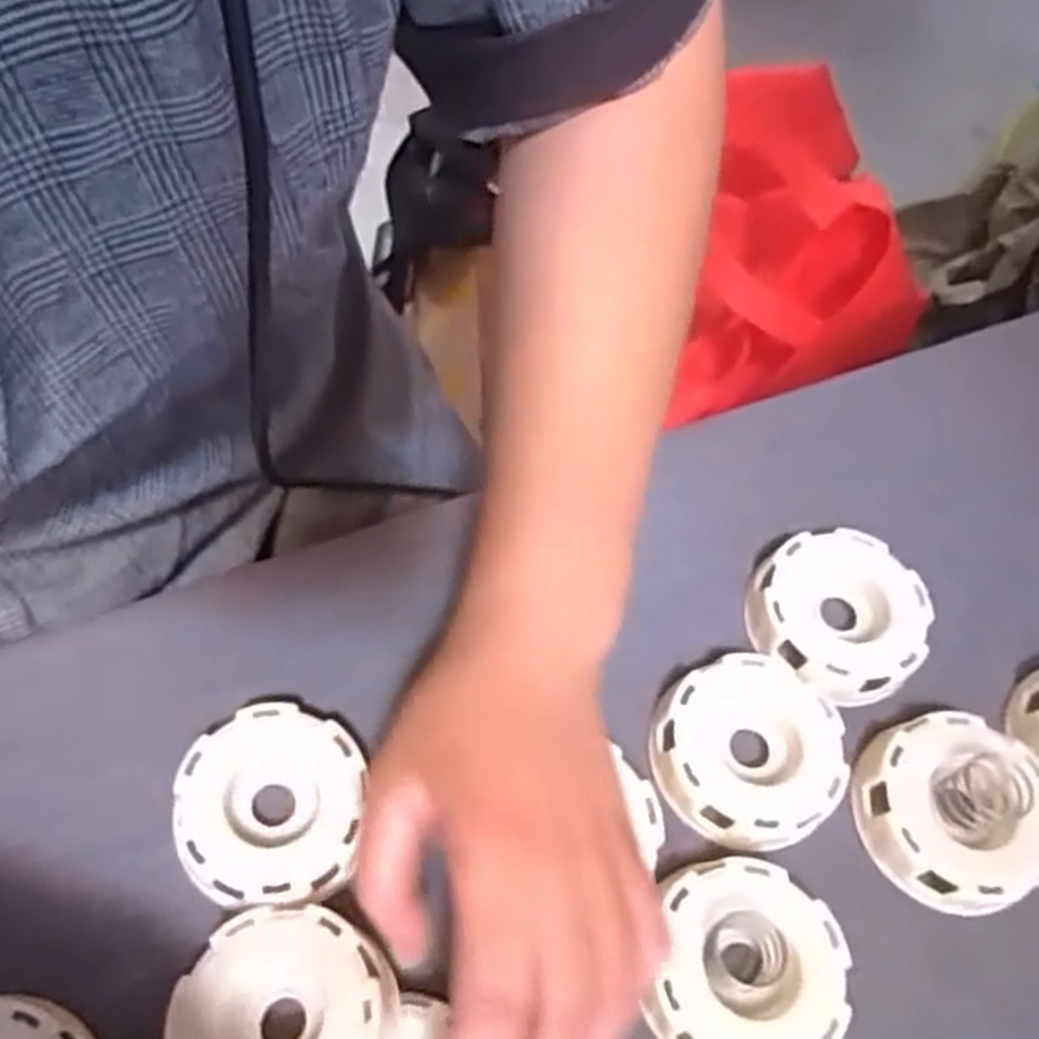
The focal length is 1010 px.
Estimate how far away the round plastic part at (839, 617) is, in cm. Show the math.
Opposite edges: (765, 555), (922, 665)
Real span: about 7.4 cm
Span in pixels = sqrt((922 - 765)^2 + (665 - 555)^2) = 192 px
Distance = focal length * real span / span in pixels = 1010 * 7.4 / 192 = 38.9 cm
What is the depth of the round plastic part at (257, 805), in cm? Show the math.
Opposite edges: (269, 700), (269, 905)
Real span: about 6.9 cm
Span in pixels = 905 - 700 = 205 px
Distance = focal length * real span / span in pixels = 1010 * 6.9 / 205 = 34.0 cm
